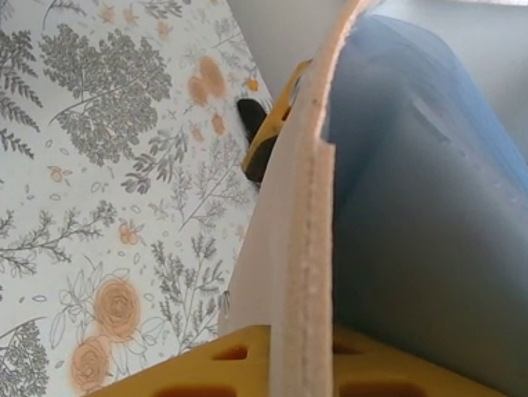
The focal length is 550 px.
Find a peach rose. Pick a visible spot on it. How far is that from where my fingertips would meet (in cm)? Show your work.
Where the fingertips would meet: pixel (288, 349), depth ≈ 9.3 cm
Peach rose: pixel (115, 309), depth ≈ 34.6 cm
Forward = object depth - fingertip depth = 34.6 - 9.3 = 25.3 cm
Right of the fingertips ≈ -10.5 cm
Down from the fingertips ≈ 6.8 cm
Straight-line distance = sqrt(forward^2 + right^2 + down^2) = sqrt(25.3^2 + (-10.5)^2 + 6.8^2) = 28.2 cm
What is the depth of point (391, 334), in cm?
8.1
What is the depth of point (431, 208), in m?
0.073
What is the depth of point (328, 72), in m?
0.079
